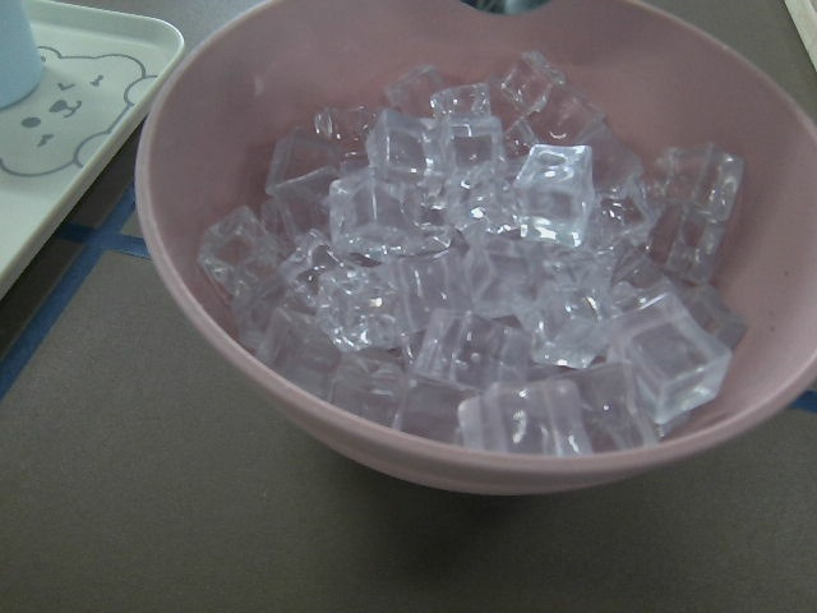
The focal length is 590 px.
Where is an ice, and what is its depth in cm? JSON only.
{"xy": [469, 351], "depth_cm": 16.3}
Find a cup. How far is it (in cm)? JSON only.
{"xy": [21, 64], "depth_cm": 30.4}
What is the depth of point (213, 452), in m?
0.211
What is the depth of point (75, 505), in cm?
19.8
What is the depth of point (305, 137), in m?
0.220
